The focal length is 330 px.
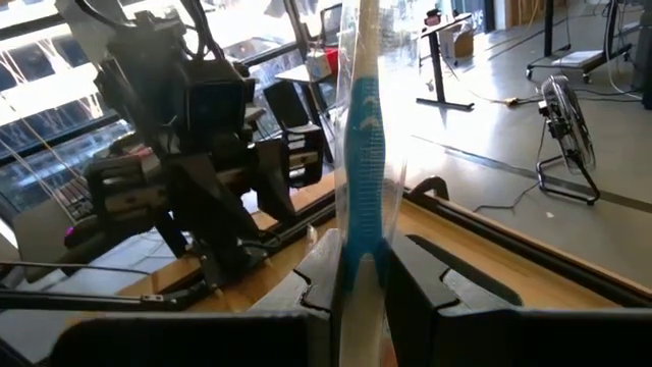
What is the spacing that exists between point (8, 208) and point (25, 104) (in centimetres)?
92.9

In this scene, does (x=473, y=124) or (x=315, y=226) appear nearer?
(x=315, y=226)

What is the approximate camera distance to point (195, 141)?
0.262 metres

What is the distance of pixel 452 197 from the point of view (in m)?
2.023

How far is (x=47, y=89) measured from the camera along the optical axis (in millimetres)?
2760

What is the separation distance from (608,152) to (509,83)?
1.490m

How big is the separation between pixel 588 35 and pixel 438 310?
14.643 ft

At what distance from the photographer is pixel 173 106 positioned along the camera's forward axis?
0.279 meters

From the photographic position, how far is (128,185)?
0.228m

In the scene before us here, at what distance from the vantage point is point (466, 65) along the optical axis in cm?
401.2

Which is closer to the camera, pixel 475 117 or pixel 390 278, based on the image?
pixel 390 278

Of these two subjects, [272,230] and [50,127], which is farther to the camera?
[50,127]

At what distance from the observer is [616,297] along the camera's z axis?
402 millimetres

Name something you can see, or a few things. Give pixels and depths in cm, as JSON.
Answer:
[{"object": "blue-handled toothbrush", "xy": [363, 143], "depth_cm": 8.9}]

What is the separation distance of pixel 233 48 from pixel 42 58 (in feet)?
5.251

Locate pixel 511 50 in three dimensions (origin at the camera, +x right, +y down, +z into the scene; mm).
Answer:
(2204, -1638, 4038)

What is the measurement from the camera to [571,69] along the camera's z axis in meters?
2.948

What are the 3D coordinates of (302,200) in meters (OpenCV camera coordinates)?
(-0.075, 0.041, 0.808)
